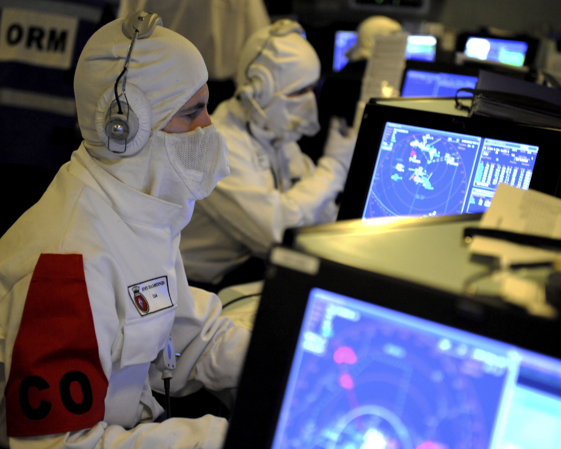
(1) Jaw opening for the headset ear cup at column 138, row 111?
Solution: 0.077 m.
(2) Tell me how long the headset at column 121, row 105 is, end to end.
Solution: 0.195 m.
